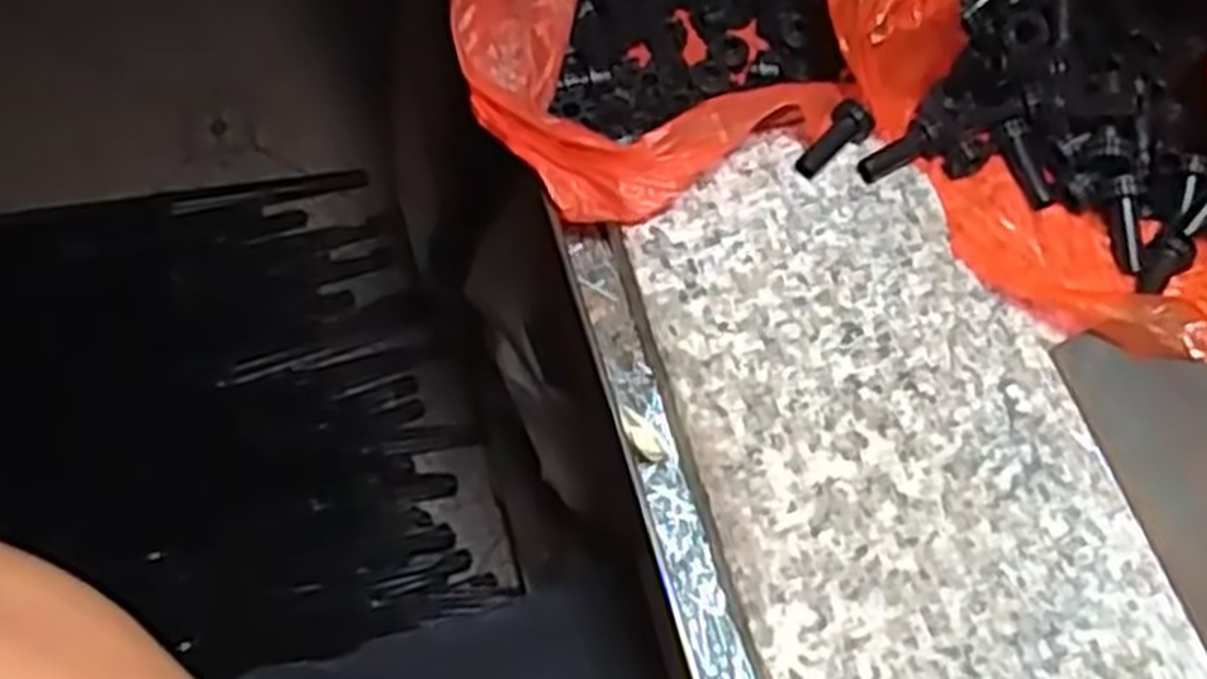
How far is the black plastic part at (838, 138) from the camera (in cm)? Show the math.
Endpoints: (862, 104), (806, 180)
Actual span ≈ 4.0 cm
Apparent span = √((862 - 806)² + (180 - 104)²) = 94 px
Focal length ≈ 1120 px
Depth = focal length · actual span / apparent span = 1120 · 4.0 / 94 = 47.7 cm
